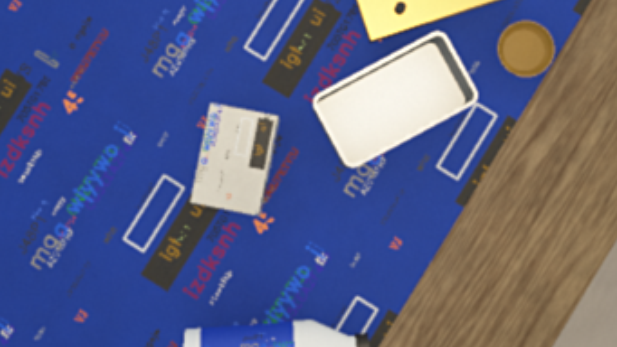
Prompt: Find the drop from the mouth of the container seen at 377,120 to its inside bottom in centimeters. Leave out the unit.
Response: 6

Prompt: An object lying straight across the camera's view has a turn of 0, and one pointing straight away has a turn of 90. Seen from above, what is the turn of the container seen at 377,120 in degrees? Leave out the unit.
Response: 28

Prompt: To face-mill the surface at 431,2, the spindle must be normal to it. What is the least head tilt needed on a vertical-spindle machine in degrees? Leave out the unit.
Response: 0

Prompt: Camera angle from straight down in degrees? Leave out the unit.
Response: 1

